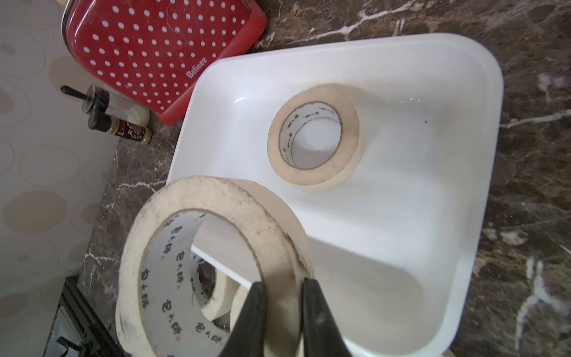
* **more remote of the surface at [400, 221] and the surface at [395, 323]:** surface at [400, 221]
* **the surface at [149, 234] depth estimate (centimetres):** 11.3
* **camera range to the surface at [476, 56] (centimetres):** 14.8
* **the surface at [190, 178]/the surface at [414, 103] farther from lens:** surface at [414, 103]
* **estimated depth of the surface at [429, 145] (centimetres):** 21.1
